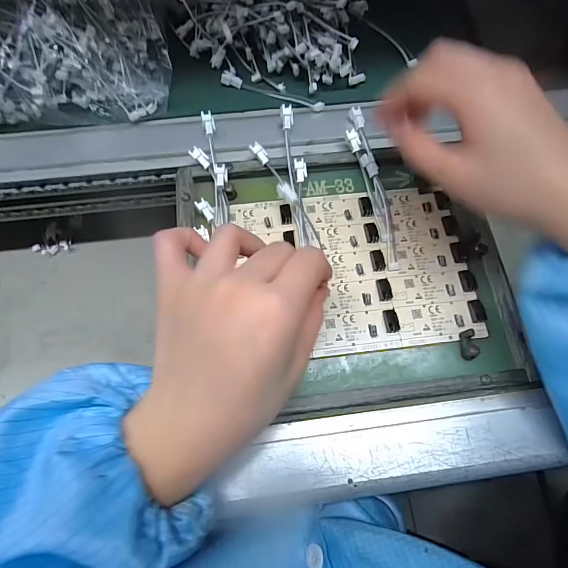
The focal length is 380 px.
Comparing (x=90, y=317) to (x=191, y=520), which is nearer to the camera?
(x=191, y=520)

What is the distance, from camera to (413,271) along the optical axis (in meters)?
0.297

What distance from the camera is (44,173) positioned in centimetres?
32.0

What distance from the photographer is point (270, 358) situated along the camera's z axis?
177mm

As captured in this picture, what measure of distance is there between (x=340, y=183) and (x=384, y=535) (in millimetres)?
291

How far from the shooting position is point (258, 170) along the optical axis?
317mm

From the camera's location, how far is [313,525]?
33.7cm

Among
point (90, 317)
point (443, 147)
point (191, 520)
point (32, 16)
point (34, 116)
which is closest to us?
point (191, 520)

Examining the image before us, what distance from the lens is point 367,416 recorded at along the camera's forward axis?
25.6cm

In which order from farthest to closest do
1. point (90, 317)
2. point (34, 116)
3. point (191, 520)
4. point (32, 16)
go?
point (90, 317), point (34, 116), point (32, 16), point (191, 520)

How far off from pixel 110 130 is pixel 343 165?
0.206 metres

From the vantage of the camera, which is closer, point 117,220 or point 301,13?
point 301,13

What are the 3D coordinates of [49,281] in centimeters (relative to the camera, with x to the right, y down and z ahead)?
(-24.9, -0.3, 40.5)

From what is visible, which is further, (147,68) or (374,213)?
(147,68)

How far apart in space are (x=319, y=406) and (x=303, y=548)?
168 millimetres

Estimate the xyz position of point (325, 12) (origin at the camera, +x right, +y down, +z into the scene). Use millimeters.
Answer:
(37, -237, 333)

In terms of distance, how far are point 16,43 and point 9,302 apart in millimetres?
241

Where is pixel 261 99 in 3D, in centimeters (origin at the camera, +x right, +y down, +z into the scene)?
(-2.1, -17.1, 35.4)

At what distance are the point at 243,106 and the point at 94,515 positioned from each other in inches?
12.95

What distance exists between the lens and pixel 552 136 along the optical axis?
0.660ft

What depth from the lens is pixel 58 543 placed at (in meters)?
0.138

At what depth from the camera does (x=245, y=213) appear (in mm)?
312

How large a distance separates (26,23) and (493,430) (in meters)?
0.446
